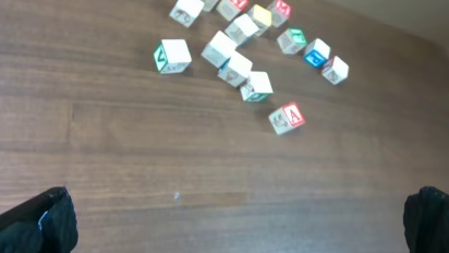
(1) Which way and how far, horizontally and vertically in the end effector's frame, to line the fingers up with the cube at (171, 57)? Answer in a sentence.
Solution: In gripper coordinates, pointing the fingers straight at the cube at (171, 57) calls for a shift of 84 millimeters left and 80 millimeters down.
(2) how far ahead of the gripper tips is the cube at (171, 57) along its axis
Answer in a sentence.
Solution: The gripper's remaining advance to be level with the cube at (171, 57) is 302 millimeters.
